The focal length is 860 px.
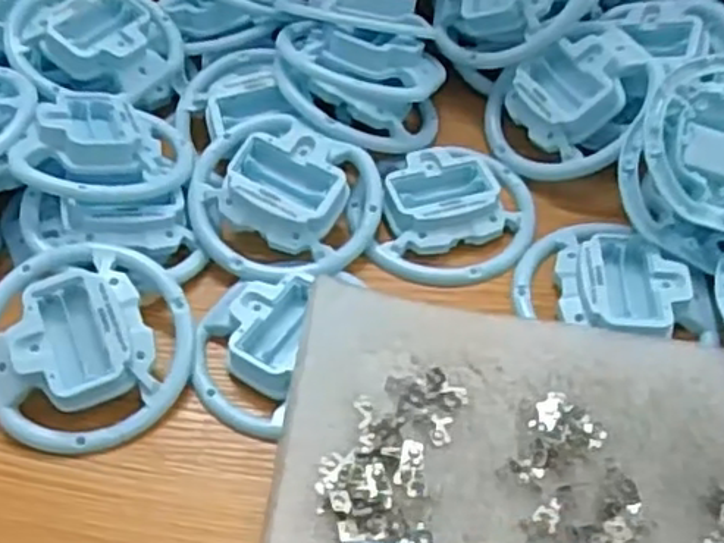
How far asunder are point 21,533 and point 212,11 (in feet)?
1.142

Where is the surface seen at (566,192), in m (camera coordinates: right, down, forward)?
(0.123, -0.048, 0.526)

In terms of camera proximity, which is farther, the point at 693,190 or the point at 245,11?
the point at 245,11

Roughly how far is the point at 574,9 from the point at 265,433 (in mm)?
302

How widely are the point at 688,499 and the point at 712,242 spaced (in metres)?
0.147

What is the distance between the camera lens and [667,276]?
440 millimetres

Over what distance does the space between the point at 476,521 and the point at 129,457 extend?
0.159 meters

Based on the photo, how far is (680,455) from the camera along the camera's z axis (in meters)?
0.388

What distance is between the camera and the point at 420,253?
0.465m

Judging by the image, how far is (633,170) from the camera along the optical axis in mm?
453

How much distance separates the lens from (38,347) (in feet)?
1.283

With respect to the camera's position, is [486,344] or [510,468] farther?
[486,344]

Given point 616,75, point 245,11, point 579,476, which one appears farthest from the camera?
point 245,11

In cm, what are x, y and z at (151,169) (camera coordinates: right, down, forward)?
(-11.2, -5.4, 45.1)

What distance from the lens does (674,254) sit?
44.9cm

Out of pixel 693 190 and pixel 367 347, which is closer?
pixel 367 347

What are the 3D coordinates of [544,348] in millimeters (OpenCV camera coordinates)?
(87, 37, 418)

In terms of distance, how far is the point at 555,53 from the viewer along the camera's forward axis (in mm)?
506

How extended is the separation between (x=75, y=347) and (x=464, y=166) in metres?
0.233

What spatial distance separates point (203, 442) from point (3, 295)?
12.4 cm

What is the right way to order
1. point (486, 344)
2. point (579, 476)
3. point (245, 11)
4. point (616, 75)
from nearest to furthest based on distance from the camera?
point (579, 476), point (486, 344), point (616, 75), point (245, 11)

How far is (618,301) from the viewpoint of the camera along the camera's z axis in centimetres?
43.8

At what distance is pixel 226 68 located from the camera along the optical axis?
0.521 m
